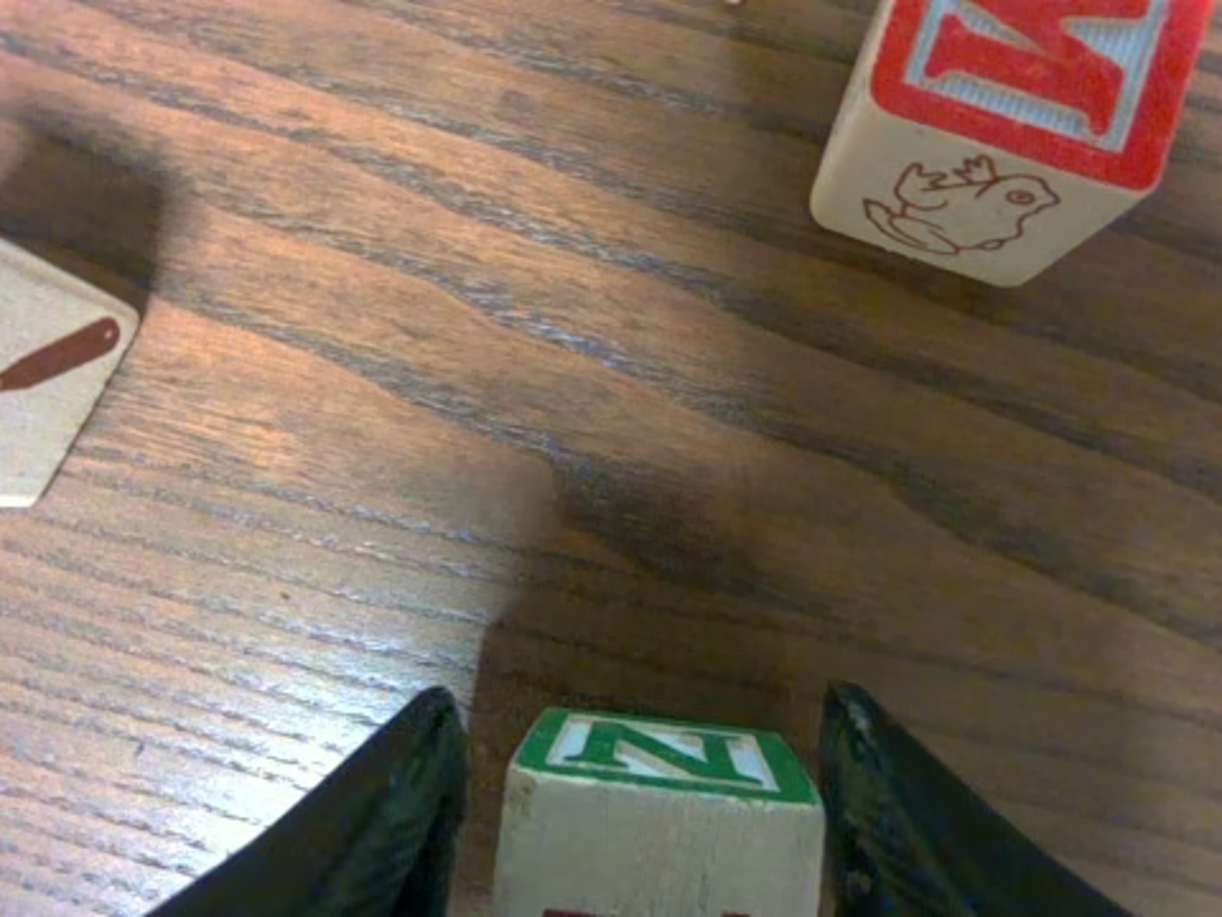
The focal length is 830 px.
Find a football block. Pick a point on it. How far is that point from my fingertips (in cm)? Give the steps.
Where the fingertips would meet: at (624, 758), depth ≈ 9.5 cm
Football block: at (665, 816), depth ≈ 7.5 cm
Forward = object depth - fingertip depth = 7.5 - 9.5 = -2.0 cm
Right of the fingertips ≈ 0.4 cm
Down from the fingertips ≈ -0.2 cm
Total distance = √(forward² + right² + down²) = √((-2.0)² + 0.4² + (-0.2)²) = 2.0 cm
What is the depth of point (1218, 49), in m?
0.112
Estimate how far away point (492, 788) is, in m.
0.103
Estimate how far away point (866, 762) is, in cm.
7.9
